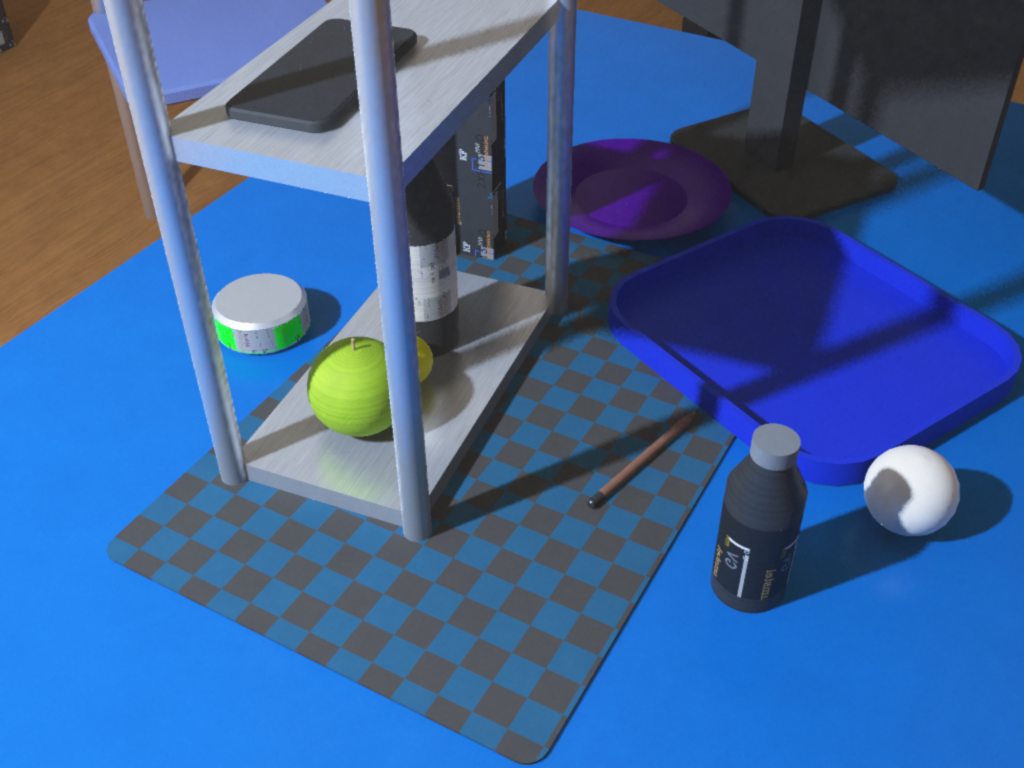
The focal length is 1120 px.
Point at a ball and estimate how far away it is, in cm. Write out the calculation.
Pixel: (911, 490)
Opposite edges: (864, 490), (959, 490)
Span in the image = 959 - 864 = 95 px
Actual span ≈ 6.5 cm
Distance = focal length · actual span / span in the image = 1120 · 6.5 / 95 = 76.6 cm
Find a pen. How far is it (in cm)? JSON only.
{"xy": [640, 461], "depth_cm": 88.4}
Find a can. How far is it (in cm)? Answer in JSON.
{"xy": [261, 314], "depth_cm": 99.3}
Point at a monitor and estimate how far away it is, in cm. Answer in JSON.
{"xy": [872, 74], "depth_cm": 108.6}
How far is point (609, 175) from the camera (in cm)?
122.9
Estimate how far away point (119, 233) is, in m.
2.414
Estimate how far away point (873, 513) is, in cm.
82.2
